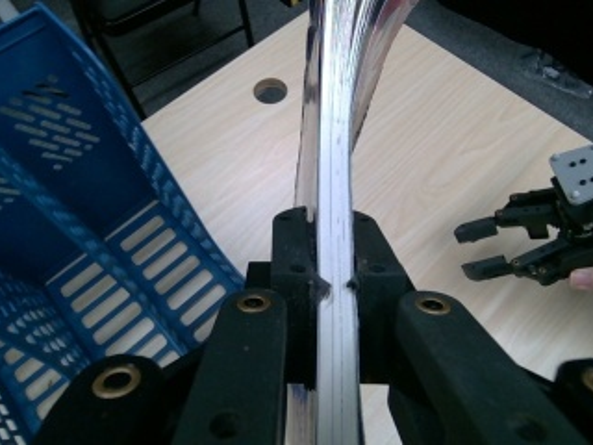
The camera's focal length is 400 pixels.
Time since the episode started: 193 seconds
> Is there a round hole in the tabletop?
Yes, there is.
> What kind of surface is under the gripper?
It is a light wood-grain tabletop.
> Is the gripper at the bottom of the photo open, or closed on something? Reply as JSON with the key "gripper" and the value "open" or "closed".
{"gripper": "closed"}
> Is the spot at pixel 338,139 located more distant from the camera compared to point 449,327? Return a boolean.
True
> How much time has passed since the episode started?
193 seconds have passed since the episode started.
